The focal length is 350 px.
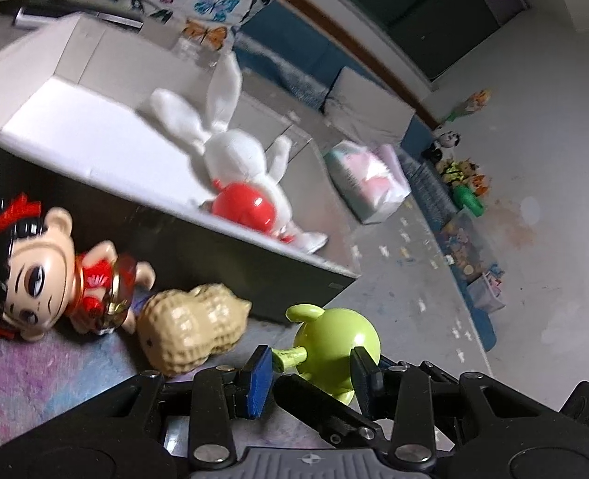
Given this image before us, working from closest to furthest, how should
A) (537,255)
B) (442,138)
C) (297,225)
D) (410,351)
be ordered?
(297,225) < (410,351) < (537,255) < (442,138)

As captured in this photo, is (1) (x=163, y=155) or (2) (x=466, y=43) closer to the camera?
(1) (x=163, y=155)

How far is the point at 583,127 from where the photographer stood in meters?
1.648

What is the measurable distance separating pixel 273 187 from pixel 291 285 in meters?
0.107

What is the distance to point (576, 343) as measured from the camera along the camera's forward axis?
4.618 feet

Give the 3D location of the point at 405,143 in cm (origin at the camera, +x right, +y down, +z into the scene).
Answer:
(80.1, -71.4, 236.4)

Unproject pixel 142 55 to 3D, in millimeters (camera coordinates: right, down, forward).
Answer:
(-140, -171, 262)

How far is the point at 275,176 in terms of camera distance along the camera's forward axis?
0.309 metres

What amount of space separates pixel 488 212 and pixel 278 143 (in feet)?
7.433

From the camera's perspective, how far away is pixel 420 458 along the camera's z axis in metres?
0.054

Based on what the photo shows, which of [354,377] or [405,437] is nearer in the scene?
[405,437]

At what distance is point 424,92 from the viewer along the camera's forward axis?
2817 millimetres

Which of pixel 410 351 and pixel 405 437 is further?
pixel 410 351

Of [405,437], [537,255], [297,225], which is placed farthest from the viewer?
[537,255]

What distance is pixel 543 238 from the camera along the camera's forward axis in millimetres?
1756

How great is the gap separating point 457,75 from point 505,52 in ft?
1.731

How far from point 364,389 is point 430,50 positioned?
3292 mm

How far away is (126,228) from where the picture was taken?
0.163m

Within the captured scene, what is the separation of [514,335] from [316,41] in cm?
211.2

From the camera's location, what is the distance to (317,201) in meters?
0.314

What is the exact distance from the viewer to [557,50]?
1880 mm

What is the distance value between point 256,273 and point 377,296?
23.3 centimetres

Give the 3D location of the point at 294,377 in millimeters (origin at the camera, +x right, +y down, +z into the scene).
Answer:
(0, 67, 160)
